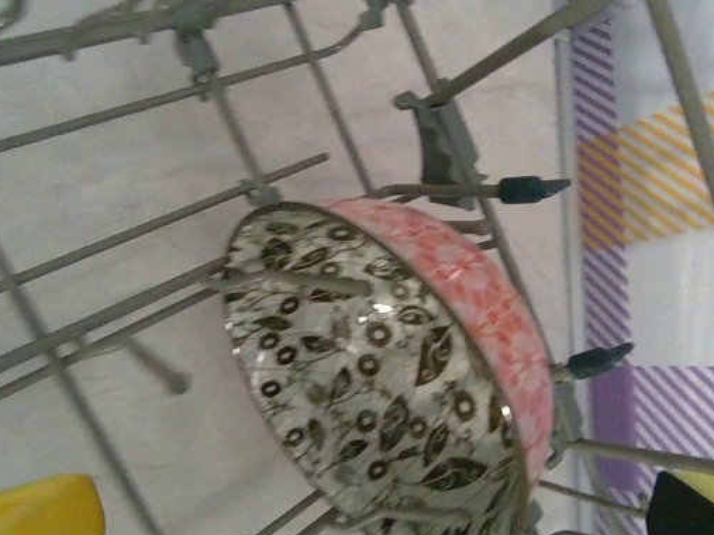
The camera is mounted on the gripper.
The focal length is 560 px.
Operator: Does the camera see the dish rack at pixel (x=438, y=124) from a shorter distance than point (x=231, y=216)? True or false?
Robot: True.
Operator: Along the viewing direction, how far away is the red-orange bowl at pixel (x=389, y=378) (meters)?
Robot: 0.207
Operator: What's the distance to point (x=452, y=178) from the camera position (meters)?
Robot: 0.200
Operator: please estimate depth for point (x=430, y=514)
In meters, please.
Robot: 0.167
